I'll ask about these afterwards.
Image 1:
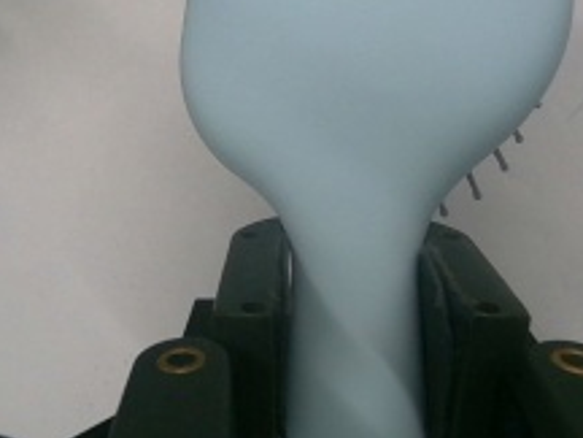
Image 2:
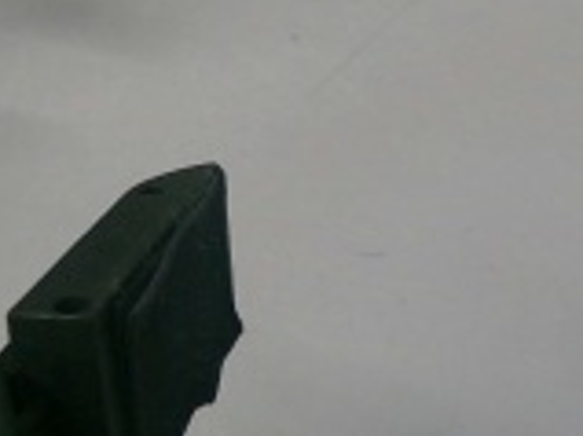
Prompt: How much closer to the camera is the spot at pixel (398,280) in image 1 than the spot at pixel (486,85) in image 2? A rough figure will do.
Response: 151 millimeters

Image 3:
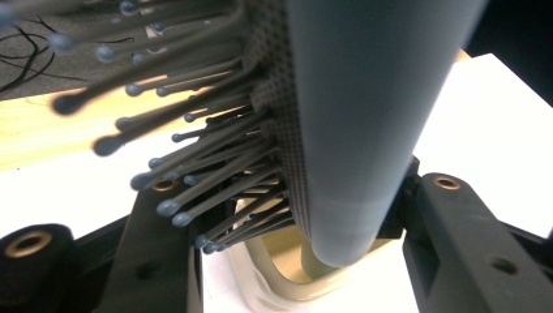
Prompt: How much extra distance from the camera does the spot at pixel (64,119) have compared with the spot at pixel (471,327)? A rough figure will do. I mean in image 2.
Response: 114 millimeters

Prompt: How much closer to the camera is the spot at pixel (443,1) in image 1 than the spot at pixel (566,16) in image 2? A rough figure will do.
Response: 168 millimeters

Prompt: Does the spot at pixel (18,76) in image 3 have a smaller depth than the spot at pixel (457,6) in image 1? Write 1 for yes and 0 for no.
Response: 0

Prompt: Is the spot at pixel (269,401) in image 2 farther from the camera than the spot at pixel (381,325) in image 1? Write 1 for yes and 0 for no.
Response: 1

